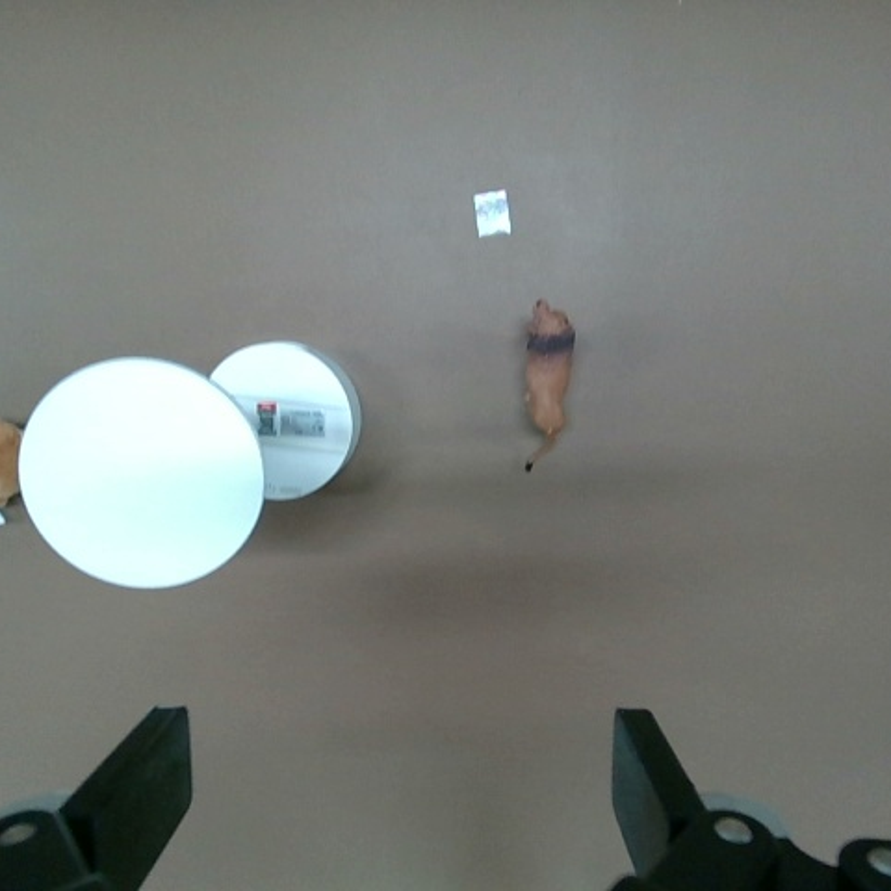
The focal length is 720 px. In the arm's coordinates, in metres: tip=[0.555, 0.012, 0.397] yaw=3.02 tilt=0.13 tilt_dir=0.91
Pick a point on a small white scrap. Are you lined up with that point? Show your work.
Small white scrap: at (490, 205)
Going straight down, the gripper lands at: (472, 429)
Error right in the image ≈ 0.016 m
Error up in the image ≈ 0.167 m
Image right, in the arm's axes = (cos(yaw), sin(yaw)) = (cos(3.02), sin(3.02)) = (-0.993, 0.121)
Image up, in the arm's axes = (-sin(yaw), cos(yaw)) = (-0.121, -0.993)
Move = error right × image right + error up × image up = 0.016 × (-0.993, 0.121) + 0.167 × (-0.121, -0.993) = (-0.036, -0.164) m
Target = tip + move = (0.555, 0.012) + (-0.036, -0.164) = (0.519, -0.152) m
Length of the move = √((-0.036)² + (-0.164)²) = 0.168 m
Lined up (within 0.02 m)? 0.168 ≥ 0.02, so no
